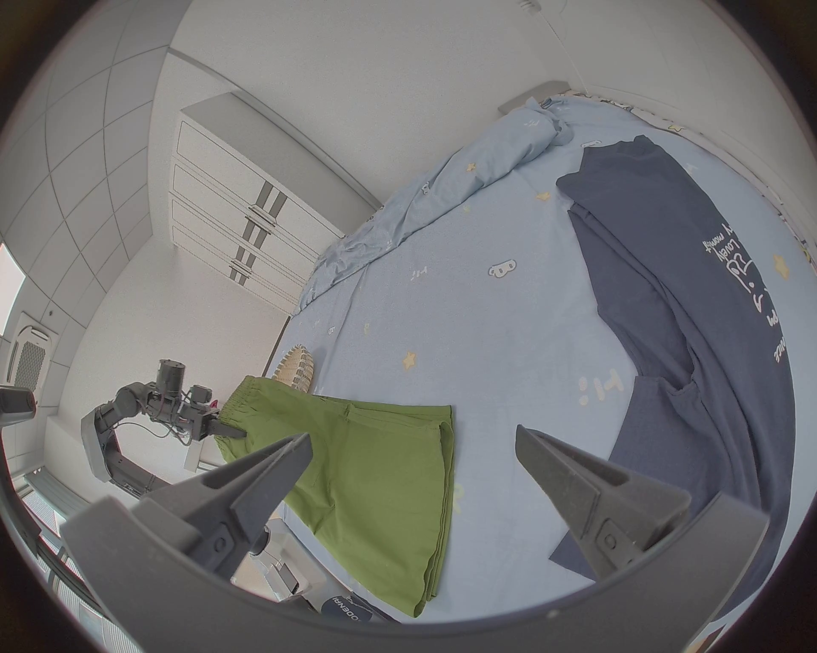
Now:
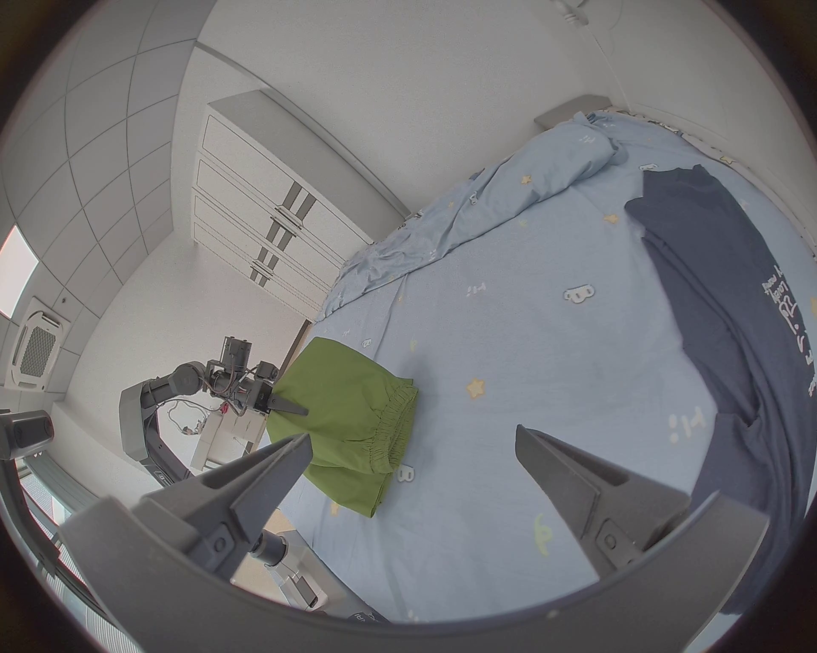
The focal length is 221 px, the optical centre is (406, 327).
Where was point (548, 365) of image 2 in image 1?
[468, 336]
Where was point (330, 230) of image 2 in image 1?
[303, 226]
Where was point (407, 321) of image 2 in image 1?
[363, 307]
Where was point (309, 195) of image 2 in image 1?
[280, 193]
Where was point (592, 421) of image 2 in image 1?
[502, 384]
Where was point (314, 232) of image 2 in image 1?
[287, 229]
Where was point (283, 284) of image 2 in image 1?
[261, 281]
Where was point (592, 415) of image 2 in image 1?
[502, 378]
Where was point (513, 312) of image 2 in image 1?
[446, 290]
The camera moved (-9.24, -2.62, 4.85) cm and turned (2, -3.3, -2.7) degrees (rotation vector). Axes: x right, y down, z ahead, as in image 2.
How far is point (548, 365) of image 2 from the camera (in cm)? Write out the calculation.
Match in image 1: (468, 336)
Lens distortion: too large to triangulate
Depth by eye ≈ 29.0 cm
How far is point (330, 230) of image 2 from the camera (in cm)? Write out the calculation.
Match in image 1: (303, 226)
Lens distortion: too large to triangulate
Depth by eye ≈ 141.4 cm
